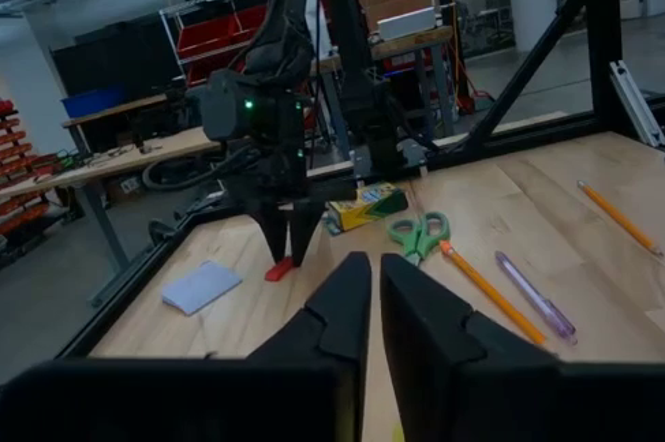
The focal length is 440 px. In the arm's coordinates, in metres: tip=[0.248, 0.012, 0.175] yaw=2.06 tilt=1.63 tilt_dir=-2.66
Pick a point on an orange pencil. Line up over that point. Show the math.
Orange pencil: pixel (490, 291)
Spot straight below the gripper: below the picture
Offset right in the picture ≈ 0.085 m
Offset up in the picture ≈ 0.260 m
Picture right, in the arm's axes = (cos(yaw), sin(yaw)) = (cos(2.06), sin(2.06)) = (-0.470, 0.883)
Picture up, in the arm's axes = (-sin(yaw), cos(yaw)) = (-0.883, -0.470)
Move = offset right × picture right + offset up × picture up = 0.085 × (-0.470, 0.883) + 0.260 × (-0.883, -0.470) = (-0.270, -0.047) m
New position = tip + move = (0.248, 0.012) + (-0.270, -0.047) = (-0.022, -0.035) m
Length of the move = √((-0.270)² + (-0.047)²) = 0.274 m
Lined up already (within 0.02 m)? 0.274 ≥ 0.02, so no
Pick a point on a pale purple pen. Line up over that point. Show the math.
Pale purple pen: pixel (545, 307)
Spot straight below the gripper: below the picture
Offset right in the picture ≈ 0.118 m
Offset up in the picture ≈ 0.222 m
Picture right, in the arm's axes = (cos(yaw), sin(yaw)) = (cos(2.06), sin(2.06)) = (-0.470, 0.883)
Picture up, in the arm's axes = (-sin(yaw), cos(yaw)) = (-0.883, -0.470)
Move = offset right × picture right + offset up × picture up = 0.118 × (-0.470, 0.883) + 0.222 × (-0.883, -0.470) = (-0.251, 0.000) m
New position = tip + move = (0.248, 0.012) + (-0.251, 0.000) = (-0.003, 0.012) m
Length of the move = √((-0.251)² + 0.000²) = 0.251 m
Lined up already (within 0.02 m)? 0.251 ≥ 0.02, so no
